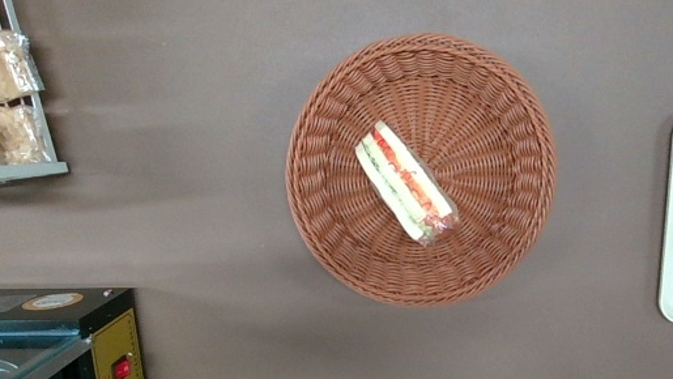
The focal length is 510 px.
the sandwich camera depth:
515 mm
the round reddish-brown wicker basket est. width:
292 mm
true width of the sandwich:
53 mm
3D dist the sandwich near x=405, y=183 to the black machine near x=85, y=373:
396 mm
